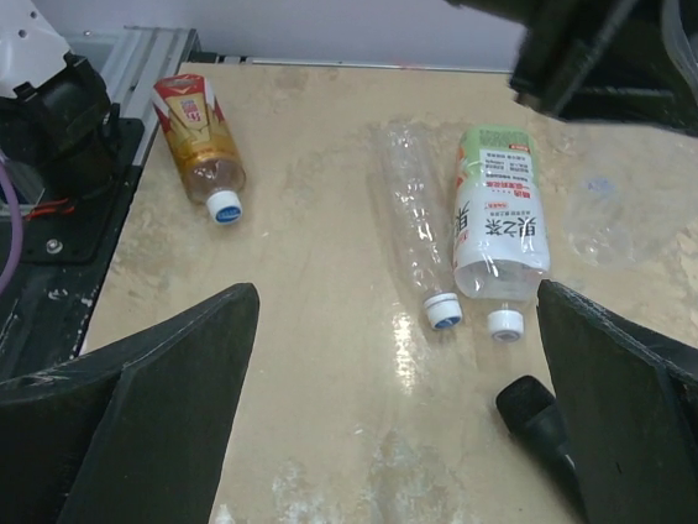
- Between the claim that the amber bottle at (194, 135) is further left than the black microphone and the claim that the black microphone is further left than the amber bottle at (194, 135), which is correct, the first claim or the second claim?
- The first claim.
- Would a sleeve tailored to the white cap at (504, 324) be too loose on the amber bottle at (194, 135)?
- No.
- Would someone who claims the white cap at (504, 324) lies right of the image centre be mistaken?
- No.
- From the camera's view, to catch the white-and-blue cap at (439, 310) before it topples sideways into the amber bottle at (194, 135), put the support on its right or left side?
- Left.
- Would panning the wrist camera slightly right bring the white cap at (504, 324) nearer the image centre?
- Yes.
